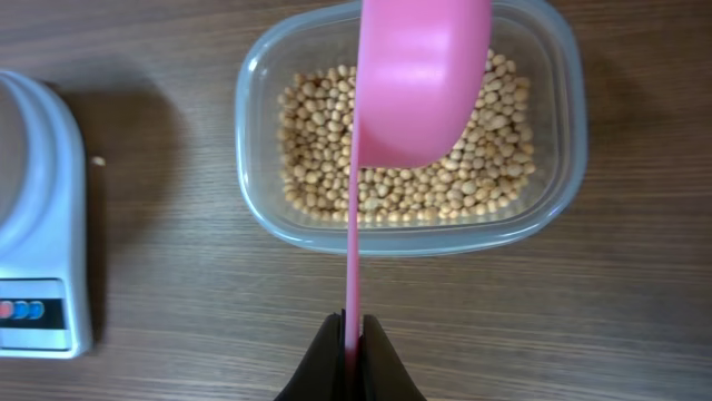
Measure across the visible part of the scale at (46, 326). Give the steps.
True size: about 20.1 cm
Edge pixels: (45, 87), (45, 357)
Apparent size = 357 - 87 = 270 px
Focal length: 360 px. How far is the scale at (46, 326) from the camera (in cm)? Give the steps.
Distance = focal length * true size / apparent size = 360 * 20.1 / 270 = 26.8 cm
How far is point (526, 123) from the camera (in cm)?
18.5
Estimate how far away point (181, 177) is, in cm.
26.7
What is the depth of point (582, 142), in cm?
14.9
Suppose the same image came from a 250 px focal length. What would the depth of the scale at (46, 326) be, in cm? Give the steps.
Distance = focal length * true size / apparent size = 250 * 20.1 / 270 = 18.6 cm
